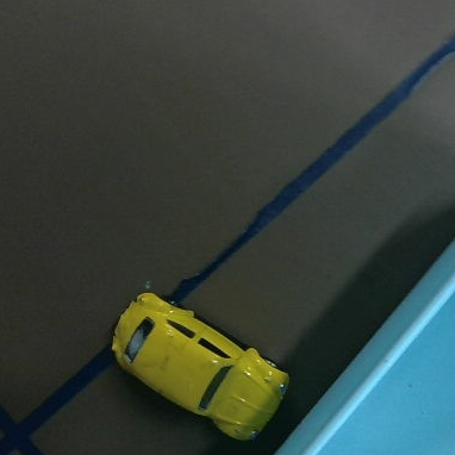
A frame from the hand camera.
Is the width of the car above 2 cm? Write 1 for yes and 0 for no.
1
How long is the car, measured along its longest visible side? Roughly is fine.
I'd put the car at 11 cm.
